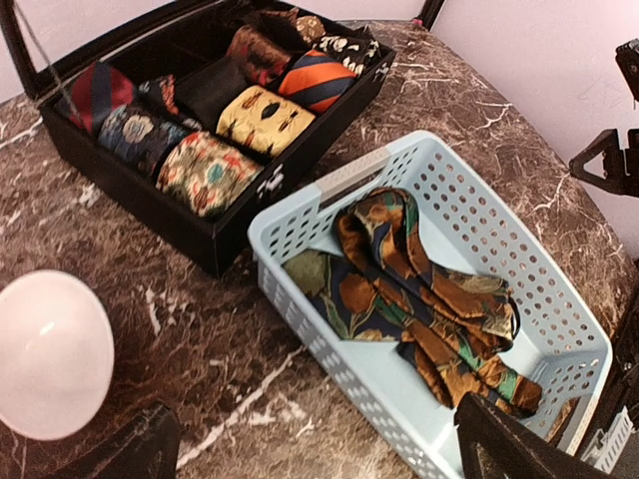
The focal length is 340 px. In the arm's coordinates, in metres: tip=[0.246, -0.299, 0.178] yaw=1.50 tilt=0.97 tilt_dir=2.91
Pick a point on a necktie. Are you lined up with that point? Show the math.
Necktie: pixel (316, 82)
Going straight down, the gripper lands at: (267, 422)
Gap right in the image ~ 0.025 m
Gap up in the image ~ 0.302 m
Image right, in the arm's axes = (cos(yaw), sin(yaw)) = (cos(1.50), sin(1.50)) = (0.071, 0.997)
Image up, in the arm's axes = (-sin(yaw), cos(yaw)) = (-0.997, 0.071)
Move = gap right * image right + gap up * image up = 0.025 * (0.071, 0.997) + 0.302 * (-0.997, 0.071) = (-0.299, 0.046) m
Target = tip + move = (0.246, -0.299) + (-0.299, 0.046) = (-0.053, -0.253) m
Distance to move = sqrt((-0.299)**2 + 0.046**2) = 0.303 m
Lined up (within 0.02 m)? 0.303 >= 0.02, so no
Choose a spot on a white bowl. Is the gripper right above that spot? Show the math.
White bowl: pixel (56, 338)
Going straight down, the gripper lands at: (267, 422)
Gap right in the image ~ -0.172 m
Gap up in the image ~ 0.041 m
Image right, in the arm's axes = (cos(yaw), sin(yaw)) = (cos(1.50), sin(1.50)) = (0.071, 0.997)
Image up, in the arm's axes = (-sin(yaw), cos(yaw)) = (-0.997, 0.071)
Move = gap right * image right + gap up * image up = -0.172 * (0.071, 0.997) + 0.041 * (-0.997, 0.071) = (-0.053, -0.169) m
Target = tip + move = (0.246, -0.299) + (-0.053, -0.169) = (0.193, -0.468) m
Distance to move = sqrt((-0.053)**2 + (-0.169)**2) = 0.177 m
Lined up (within 0.02 m)? 0.177 >= 0.02, so no
